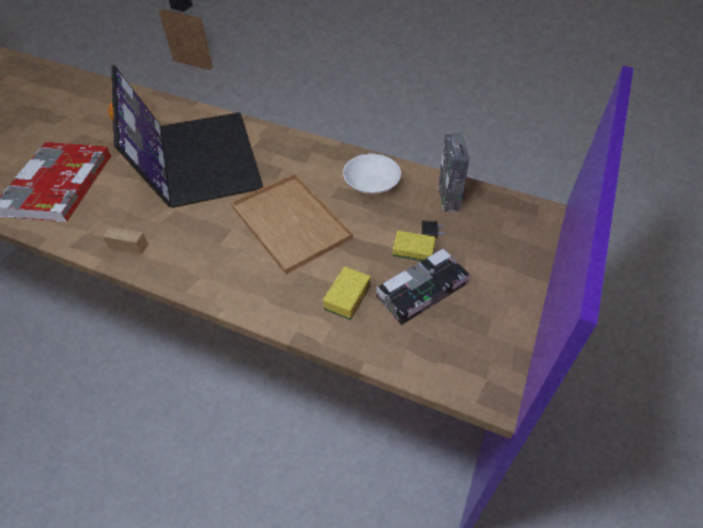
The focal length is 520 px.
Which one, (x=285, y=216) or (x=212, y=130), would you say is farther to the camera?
(x=212, y=130)

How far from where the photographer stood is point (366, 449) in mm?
1617

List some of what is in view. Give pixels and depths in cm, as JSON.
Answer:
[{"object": "bowl", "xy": [372, 174], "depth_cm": 130.2}, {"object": "box", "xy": [422, 286], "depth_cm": 104.1}, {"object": "block", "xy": [126, 239], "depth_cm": 112.5}, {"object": "sponge", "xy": [346, 292], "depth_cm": 103.6}]

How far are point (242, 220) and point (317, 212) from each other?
0.171m

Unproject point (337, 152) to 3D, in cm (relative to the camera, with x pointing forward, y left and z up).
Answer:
(136.4, 3.6, 29.6)

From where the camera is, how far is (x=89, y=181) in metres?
1.284

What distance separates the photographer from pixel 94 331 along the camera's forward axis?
190.3cm

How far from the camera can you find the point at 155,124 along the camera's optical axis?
137.7 centimetres

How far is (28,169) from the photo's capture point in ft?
4.218

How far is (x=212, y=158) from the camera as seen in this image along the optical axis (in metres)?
1.334

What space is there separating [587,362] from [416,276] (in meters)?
1.042

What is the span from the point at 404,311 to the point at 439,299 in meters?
0.093

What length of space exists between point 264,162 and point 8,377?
1.186m

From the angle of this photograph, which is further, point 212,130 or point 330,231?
point 212,130

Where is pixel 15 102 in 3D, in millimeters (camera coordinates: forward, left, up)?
(1517, 951, 460)

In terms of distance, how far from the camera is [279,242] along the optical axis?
1164mm

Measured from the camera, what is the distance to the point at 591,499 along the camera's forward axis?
150.7 cm
